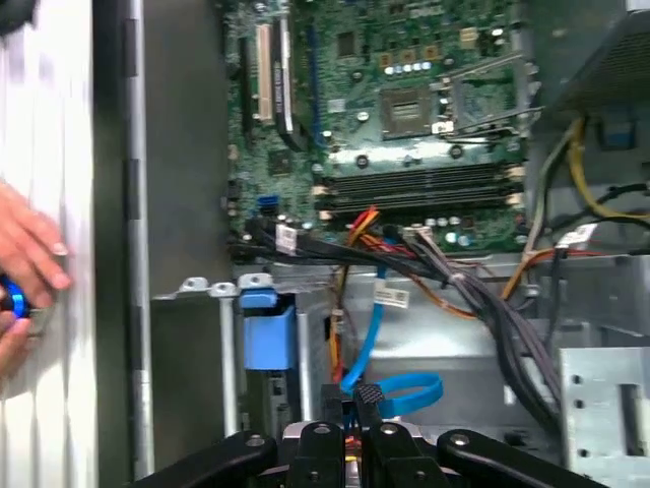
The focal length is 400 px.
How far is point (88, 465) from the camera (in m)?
0.396
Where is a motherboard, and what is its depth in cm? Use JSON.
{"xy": [406, 112], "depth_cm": 33.0}
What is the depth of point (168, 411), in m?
0.236
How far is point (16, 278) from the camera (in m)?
0.377
